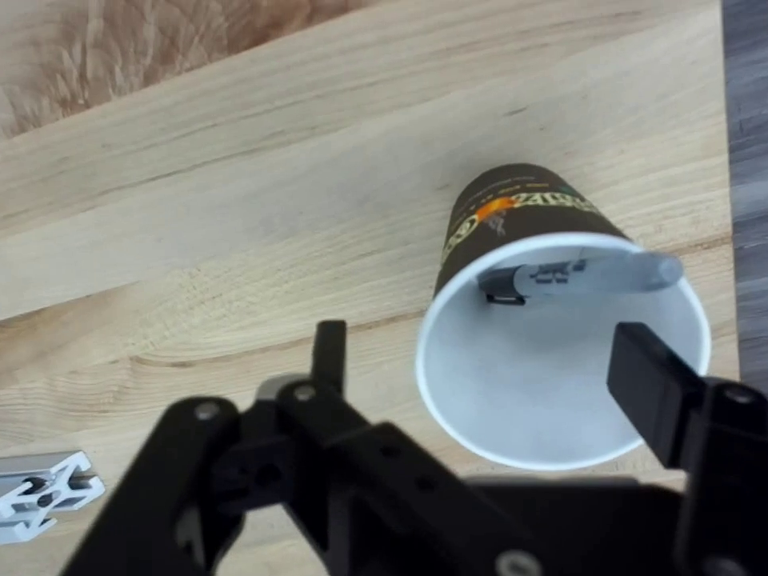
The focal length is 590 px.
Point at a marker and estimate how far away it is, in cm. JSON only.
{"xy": [634, 273], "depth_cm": 15.7}
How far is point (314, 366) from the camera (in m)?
0.132
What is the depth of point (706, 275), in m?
0.281
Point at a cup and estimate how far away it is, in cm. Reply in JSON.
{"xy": [510, 358], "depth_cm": 24.3}
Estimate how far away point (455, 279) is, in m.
0.171
